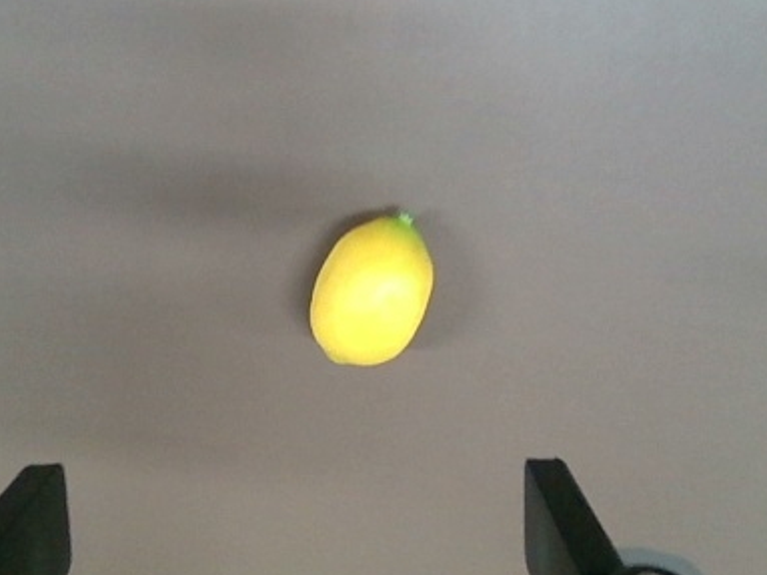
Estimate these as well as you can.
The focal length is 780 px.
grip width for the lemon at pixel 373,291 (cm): 6.1
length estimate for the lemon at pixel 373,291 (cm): 9.2
